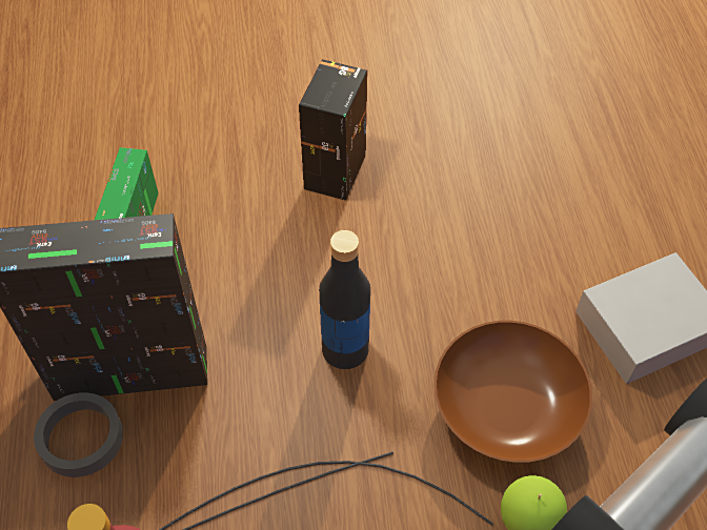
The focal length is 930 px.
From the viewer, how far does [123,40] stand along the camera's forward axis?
1523mm

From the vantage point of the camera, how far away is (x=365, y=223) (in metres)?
1.31

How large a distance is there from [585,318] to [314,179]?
16.54 inches

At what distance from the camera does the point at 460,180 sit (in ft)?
4.46

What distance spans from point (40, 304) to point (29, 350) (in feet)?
0.31

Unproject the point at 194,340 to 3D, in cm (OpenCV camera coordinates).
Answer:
(-18.2, 8.6, 107.5)

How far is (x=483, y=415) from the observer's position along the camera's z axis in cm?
113.8

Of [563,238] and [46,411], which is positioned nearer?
[46,411]

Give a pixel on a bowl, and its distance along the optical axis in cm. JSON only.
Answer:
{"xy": [512, 391], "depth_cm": 115.6}

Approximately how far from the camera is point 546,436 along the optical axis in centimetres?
111.4

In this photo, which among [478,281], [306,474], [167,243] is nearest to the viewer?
[167,243]

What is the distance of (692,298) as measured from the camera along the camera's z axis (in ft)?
3.87

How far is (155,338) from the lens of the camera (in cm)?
106.2

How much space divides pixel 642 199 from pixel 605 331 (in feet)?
0.88

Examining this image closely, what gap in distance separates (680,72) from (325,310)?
78.3 centimetres

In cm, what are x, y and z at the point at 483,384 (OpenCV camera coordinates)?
(16.2, 14.9, 116.2)

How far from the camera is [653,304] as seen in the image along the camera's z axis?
1175mm

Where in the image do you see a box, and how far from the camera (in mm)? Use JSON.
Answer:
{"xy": [334, 128], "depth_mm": 1220}
